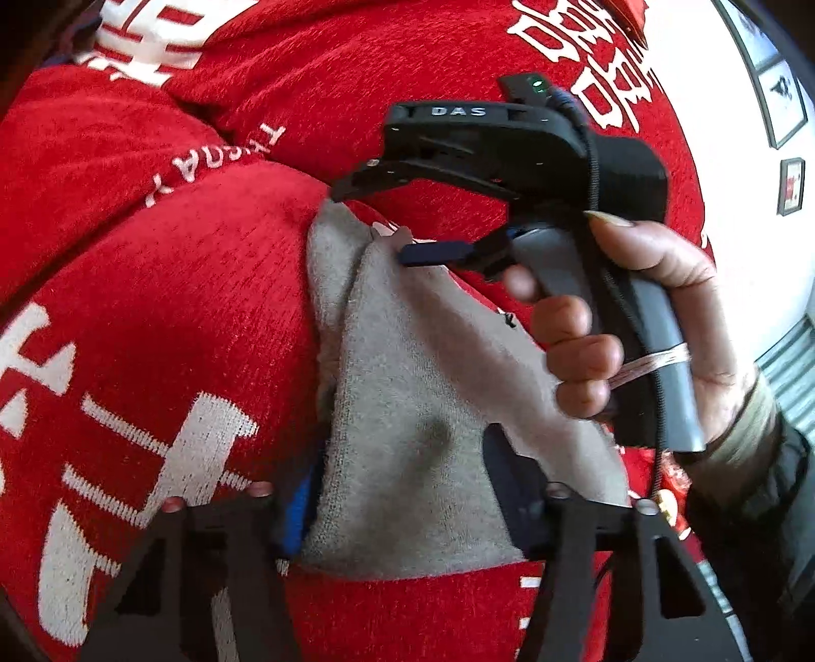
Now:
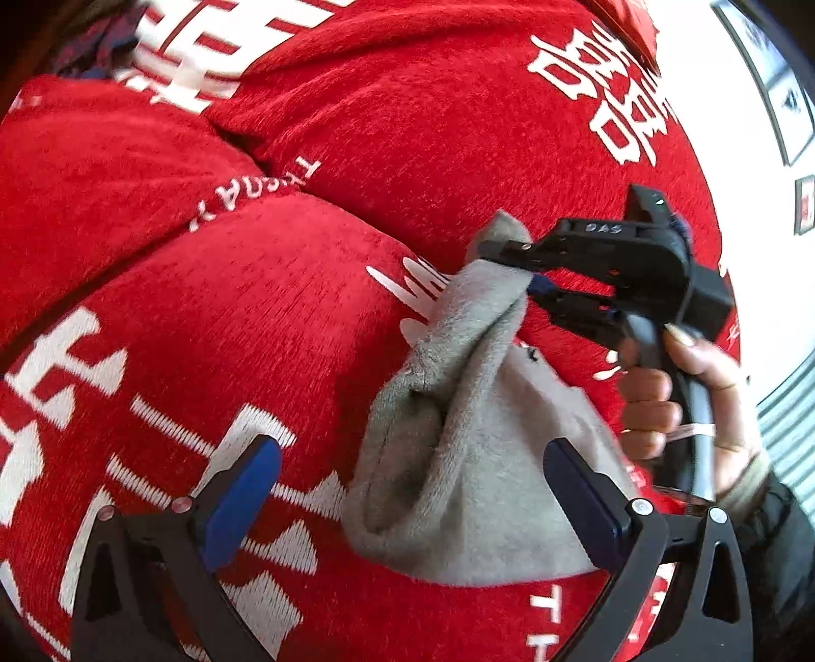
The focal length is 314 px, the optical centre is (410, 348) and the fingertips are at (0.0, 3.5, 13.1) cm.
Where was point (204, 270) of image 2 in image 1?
[156, 247]
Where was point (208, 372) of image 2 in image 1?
[159, 360]
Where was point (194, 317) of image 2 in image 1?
[144, 300]
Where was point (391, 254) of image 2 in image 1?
[360, 220]
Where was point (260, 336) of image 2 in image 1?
[214, 314]
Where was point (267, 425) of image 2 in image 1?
[225, 415]
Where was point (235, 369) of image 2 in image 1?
[188, 354]
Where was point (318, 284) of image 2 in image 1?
[278, 253]
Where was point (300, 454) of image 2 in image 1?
[263, 444]
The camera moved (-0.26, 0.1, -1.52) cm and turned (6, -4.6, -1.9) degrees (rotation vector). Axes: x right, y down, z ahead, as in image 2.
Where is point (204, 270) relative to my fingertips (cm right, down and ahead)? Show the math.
Match in image 1: (156, 247)
Lens distortion: too large to triangulate
Estimated depth ≈ 15.0 cm
Right of the camera ≈ -12.0 cm
Down from the camera ≈ -4.5 cm
Offset = (right, down, depth) − fingertips = (-12.0, -4.5, 15.0) − (0.0, 3.5, 13.1) = (-12.0, -8.0, 1.9) cm
If I closed now, would that point be between the fingertips? no
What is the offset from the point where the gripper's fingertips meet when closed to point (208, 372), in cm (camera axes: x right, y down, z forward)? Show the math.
Match in image 1: (159, 360)
Lens distortion: too large to triangulate
Estimated depth ≈ 11.3 cm
Right of the camera ≈ -8.6 cm
Down from the camera ≈ 1.0 cm
Offset = (right, down, depth) − fingertips = (-8.6, 1.0, 11.3) − (0.0, 3.5, 13.1) = (-8.6, -2.5, -1.8) cm
If I closed now, would that point be between the fingertips? no
